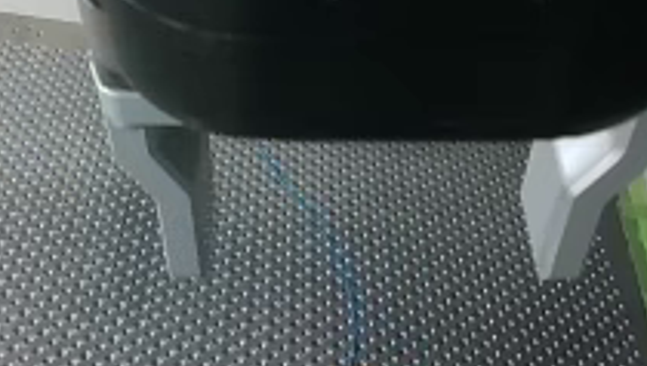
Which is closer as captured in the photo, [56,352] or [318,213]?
[56,352]

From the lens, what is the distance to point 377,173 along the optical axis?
41.14 inches

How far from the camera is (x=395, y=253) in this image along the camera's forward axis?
3.122 ft

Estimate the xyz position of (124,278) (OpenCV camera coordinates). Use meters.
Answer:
(-0.185, 0.089, 0.863)

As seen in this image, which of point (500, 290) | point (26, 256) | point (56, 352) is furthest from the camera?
point (500, 290)

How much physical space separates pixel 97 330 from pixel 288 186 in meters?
0.278

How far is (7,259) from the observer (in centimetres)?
85.6

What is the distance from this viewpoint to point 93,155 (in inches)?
38.84

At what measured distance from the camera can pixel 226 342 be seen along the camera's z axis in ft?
2.712

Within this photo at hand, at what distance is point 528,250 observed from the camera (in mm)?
989

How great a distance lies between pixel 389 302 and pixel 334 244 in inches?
3.48

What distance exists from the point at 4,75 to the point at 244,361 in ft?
1.567

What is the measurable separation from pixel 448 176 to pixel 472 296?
18.3 centimetres

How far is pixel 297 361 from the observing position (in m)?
0.824

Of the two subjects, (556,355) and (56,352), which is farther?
(556,355)

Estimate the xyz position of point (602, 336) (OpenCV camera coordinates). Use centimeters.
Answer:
(27.0, 14.9, 91.0)

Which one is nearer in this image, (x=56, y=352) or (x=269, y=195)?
(x=56, y=352)

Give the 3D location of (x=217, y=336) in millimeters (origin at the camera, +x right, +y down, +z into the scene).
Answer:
(-95, 138, 829)

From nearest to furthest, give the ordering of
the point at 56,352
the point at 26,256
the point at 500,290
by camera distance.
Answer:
1. the point at 56,352
2. the point at 26,256
3. the point at 500,290

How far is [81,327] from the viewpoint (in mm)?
811

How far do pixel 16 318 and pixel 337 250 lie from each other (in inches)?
12.38

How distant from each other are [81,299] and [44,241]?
0.083m

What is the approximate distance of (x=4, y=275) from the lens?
33.09 inches
